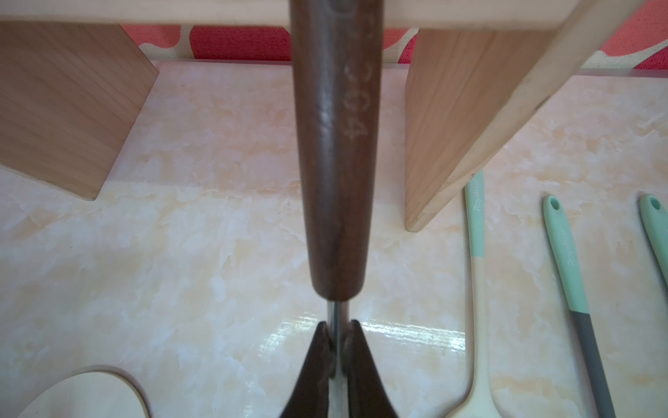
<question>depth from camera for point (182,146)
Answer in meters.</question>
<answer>0.31 m</answer>
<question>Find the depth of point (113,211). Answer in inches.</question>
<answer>11 in</answer>
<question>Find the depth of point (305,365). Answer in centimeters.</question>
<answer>7 cm</answer>
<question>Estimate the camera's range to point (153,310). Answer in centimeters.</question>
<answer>23 cm</answer>
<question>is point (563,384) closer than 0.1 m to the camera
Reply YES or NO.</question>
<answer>NO</answer>
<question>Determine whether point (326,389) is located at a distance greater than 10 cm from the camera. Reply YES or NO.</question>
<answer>NO</answer>
